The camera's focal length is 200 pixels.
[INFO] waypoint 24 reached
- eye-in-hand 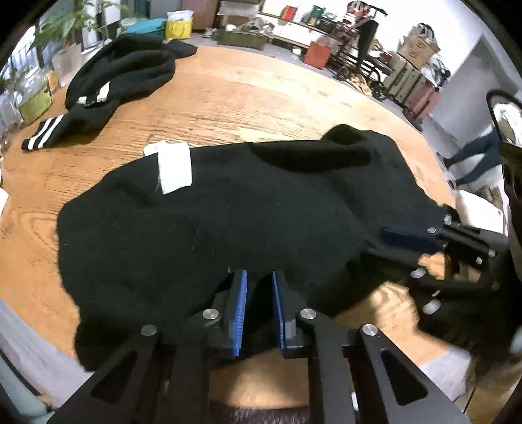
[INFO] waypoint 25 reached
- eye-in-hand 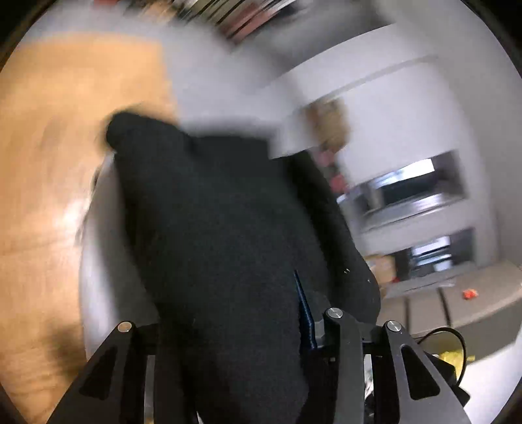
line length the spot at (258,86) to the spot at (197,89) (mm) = 1249
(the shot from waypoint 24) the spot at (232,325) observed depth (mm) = 73
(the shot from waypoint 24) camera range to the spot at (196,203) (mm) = 153
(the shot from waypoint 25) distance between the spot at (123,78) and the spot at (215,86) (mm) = 1432
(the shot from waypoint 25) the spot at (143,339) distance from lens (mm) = 75
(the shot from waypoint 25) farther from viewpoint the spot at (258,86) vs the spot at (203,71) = spot at (258,86)
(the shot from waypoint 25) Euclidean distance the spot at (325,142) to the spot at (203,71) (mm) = 2320
